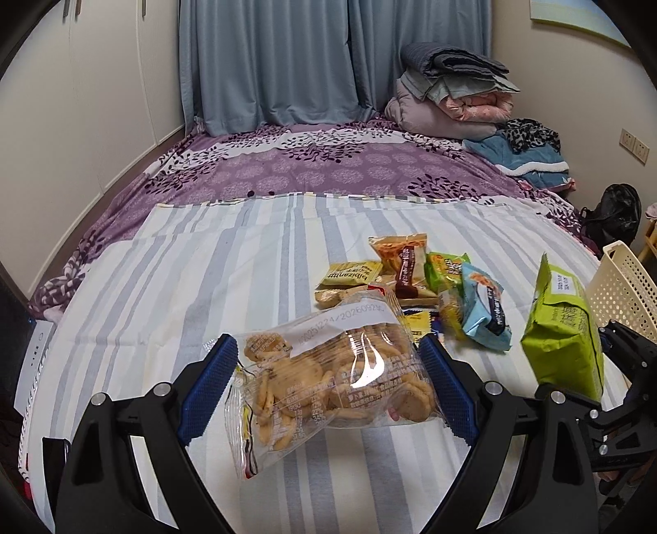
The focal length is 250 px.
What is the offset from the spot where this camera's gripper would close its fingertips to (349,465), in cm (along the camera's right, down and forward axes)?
(2.0, 13.0, 3.5)

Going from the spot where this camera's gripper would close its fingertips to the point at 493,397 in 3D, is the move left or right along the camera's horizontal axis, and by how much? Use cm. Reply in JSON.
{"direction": "right", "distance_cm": 5.5}

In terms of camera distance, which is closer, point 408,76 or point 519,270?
point 519,270

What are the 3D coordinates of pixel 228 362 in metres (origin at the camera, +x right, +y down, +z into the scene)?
(-0.042, 0.040, 0.098)

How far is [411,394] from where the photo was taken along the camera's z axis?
0.284 feet

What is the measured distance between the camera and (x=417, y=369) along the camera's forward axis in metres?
0.093

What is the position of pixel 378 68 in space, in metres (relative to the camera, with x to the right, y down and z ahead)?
(0.293, -1.114, 1.050)

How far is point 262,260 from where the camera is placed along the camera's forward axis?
369 millimetres

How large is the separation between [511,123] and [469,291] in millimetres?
1273

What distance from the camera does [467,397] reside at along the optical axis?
0.065 metres

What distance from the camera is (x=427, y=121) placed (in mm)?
1031

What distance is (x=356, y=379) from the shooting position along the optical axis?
9.2cm

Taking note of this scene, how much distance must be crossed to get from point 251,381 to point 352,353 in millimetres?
49

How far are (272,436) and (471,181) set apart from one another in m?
0.952

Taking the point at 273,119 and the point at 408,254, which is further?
the point at 273,119

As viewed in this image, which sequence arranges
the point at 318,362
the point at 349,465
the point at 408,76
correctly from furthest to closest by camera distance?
the point at 408,76 > the point at 349,465 > the point at 318,362

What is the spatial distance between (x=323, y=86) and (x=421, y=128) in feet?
1.820

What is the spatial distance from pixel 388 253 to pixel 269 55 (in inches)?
49.78

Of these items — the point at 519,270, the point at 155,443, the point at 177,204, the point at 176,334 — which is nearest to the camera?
the point at 155,443

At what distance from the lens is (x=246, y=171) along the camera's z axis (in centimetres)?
76.7

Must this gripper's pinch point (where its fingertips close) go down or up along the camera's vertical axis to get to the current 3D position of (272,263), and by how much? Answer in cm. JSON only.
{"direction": "up", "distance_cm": 4.3}

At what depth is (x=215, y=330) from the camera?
269 mm

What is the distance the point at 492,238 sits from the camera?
402 mm

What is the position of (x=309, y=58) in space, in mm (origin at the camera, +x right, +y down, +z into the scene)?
(-83, -1069, 944)

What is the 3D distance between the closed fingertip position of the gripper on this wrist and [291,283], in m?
0.205

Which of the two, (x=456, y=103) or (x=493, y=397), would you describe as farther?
(x=456, y=103)

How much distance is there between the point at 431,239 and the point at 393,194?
302mm
